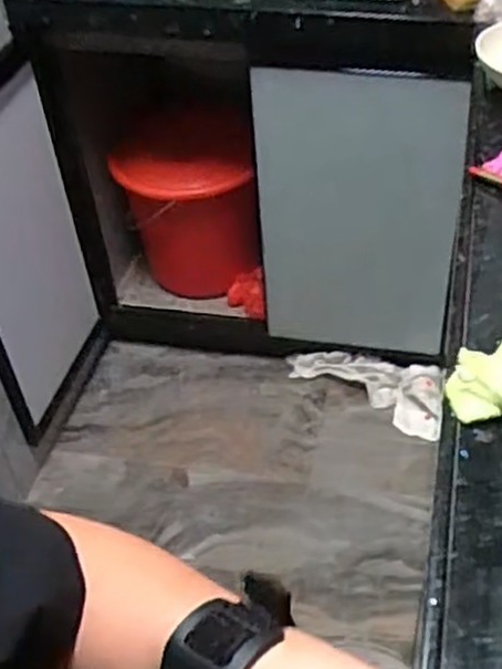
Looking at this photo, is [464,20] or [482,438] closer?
[482,438]

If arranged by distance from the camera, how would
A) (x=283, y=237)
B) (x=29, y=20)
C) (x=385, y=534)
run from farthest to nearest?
(x=283, y=237)
(x=385, y=534)
(x=29, y=20)

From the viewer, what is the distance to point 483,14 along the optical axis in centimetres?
119.3

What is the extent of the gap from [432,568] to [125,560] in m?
0.294

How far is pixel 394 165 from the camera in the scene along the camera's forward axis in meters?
1.456

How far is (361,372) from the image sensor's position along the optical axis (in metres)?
1.737

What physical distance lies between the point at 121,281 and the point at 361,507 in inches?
27.68

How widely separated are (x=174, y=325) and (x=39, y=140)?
50.4 cm

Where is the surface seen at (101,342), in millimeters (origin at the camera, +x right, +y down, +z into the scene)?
(-332, 18, 1861)

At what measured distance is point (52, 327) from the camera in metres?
1.826

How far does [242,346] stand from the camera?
185.0cm

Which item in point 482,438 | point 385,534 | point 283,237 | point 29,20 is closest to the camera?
point 482,438

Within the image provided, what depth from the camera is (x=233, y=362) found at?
5.931 feet

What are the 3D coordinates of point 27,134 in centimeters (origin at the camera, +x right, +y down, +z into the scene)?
(-39.7, -35.5, 151.8)

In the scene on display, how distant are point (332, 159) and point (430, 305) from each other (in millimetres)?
414

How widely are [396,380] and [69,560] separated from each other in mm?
1421

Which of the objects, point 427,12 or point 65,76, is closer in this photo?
point 427,12

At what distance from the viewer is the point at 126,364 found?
1821 mm

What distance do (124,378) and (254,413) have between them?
0.297 m

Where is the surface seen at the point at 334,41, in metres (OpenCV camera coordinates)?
(0.129, -0.448, 1.271)

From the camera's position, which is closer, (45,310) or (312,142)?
(312,142)

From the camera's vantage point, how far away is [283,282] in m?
1.771

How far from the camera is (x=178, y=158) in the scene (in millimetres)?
1548
